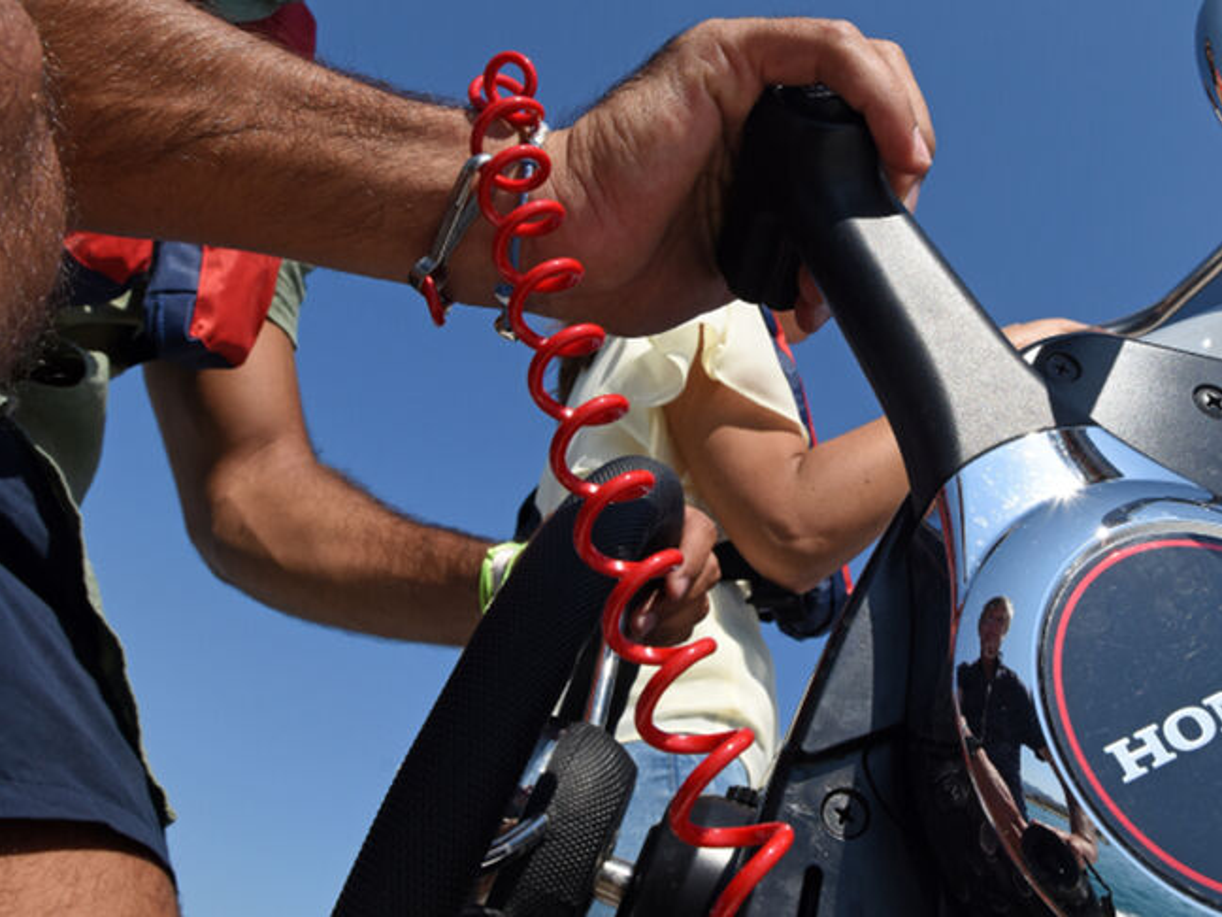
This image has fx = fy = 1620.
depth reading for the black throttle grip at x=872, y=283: 64 cm
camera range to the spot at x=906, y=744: 57 cm
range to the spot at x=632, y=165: 83 cm
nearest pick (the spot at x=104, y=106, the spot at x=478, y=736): the spot at x=478, y=736
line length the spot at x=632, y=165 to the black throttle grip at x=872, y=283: 24 cm
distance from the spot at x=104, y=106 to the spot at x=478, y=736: 38 cm
